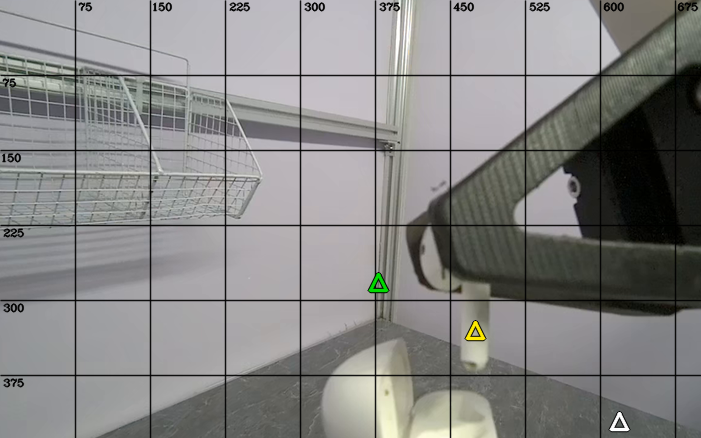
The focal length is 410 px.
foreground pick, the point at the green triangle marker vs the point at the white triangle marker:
The point at the white triangle marker.
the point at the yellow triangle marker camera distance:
8.5 cm.
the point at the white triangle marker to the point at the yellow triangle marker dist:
63.7 cm.
